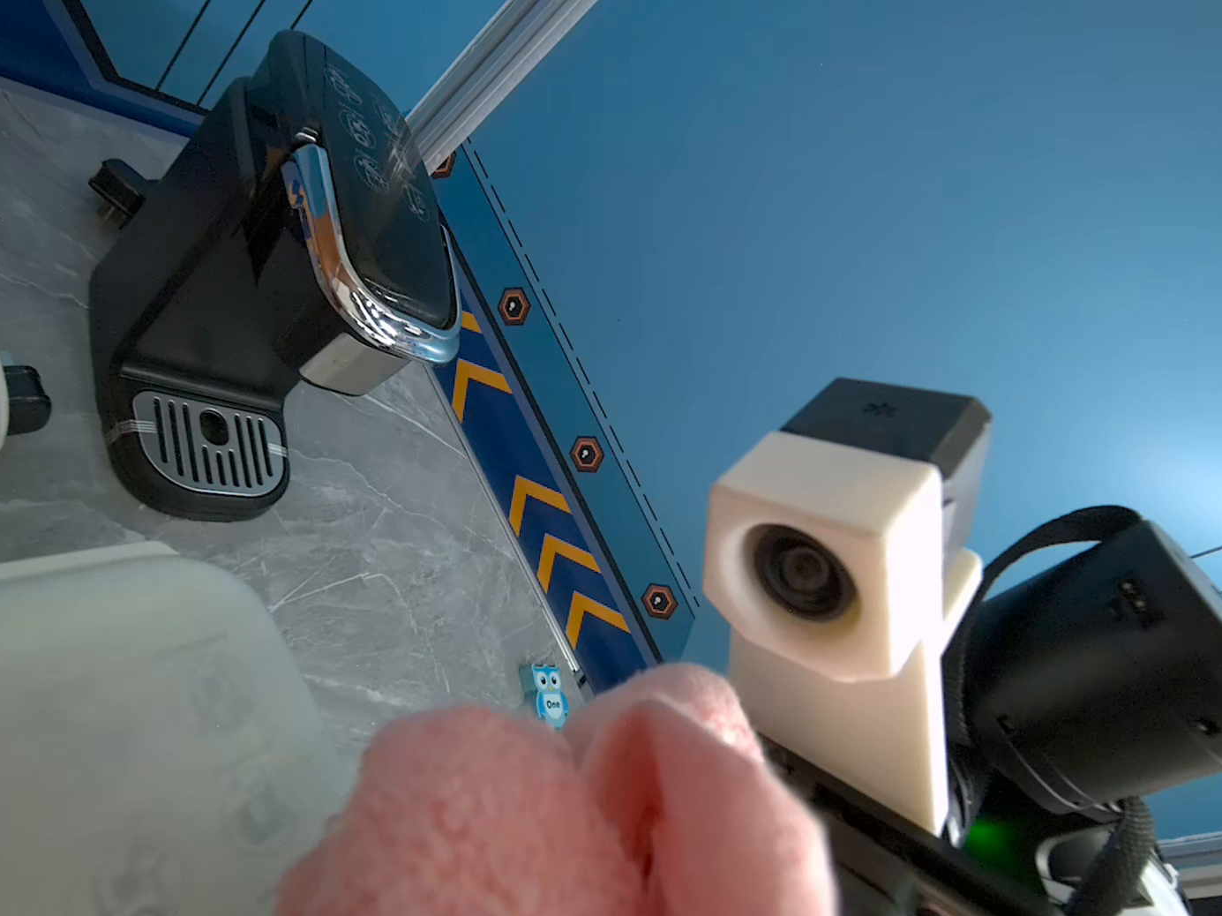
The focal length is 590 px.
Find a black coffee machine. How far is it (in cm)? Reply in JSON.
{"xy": [277, 274], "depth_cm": 33.5}
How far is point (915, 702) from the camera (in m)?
0.111
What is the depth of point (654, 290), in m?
0.678
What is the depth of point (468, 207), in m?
0.744
